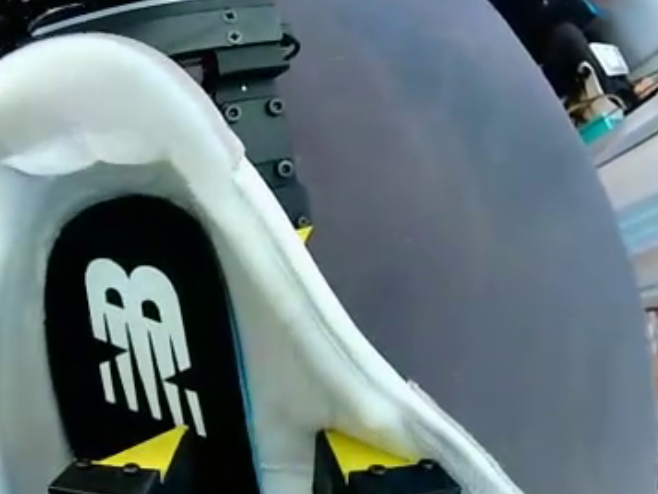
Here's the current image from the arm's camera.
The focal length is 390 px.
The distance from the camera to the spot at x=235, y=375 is 0.108 meters.
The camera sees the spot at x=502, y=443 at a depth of 0.183 meters.
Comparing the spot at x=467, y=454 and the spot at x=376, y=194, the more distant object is the spot at x=376, y=194.
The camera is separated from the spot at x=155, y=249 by 0.105 meters.
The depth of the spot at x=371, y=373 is 0.084 meters.
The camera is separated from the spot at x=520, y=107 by 0.282 meters.
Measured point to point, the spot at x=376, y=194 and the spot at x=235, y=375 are 0.122 meters apart.
